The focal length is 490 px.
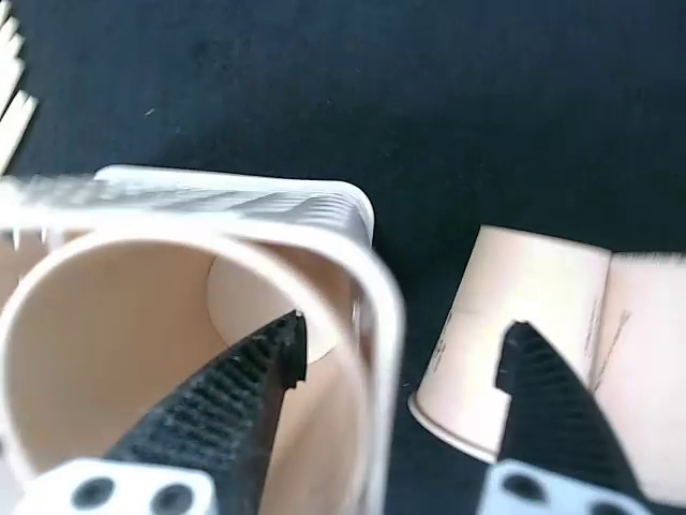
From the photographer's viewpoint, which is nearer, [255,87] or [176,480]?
[176,480]

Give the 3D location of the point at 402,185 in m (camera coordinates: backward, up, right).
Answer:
(-0.236, 0.032, 0.032)

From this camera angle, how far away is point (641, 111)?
221 millimetres

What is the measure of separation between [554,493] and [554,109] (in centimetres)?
19.1

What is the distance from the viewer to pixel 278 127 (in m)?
0.234

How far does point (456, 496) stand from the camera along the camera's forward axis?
27.2 centimetres

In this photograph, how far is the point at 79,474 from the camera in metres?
0.076

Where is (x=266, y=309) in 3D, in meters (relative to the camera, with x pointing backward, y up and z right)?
(-0.244, -0.030, -0.036)

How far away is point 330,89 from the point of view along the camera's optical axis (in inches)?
8.98

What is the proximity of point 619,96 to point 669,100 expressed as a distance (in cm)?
2.3

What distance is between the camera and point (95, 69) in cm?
23.6

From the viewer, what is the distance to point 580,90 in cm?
22.0

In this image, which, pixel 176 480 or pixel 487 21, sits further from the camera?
pixel 487 21

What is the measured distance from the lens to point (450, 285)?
24.5cm

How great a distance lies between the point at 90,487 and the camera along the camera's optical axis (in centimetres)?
7.5

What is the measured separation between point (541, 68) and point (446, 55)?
4.3cm

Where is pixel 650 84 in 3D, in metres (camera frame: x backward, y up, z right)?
(-0.218, 0.074, 0.140)

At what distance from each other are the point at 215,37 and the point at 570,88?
0.164 meters

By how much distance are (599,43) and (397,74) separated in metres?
0.090
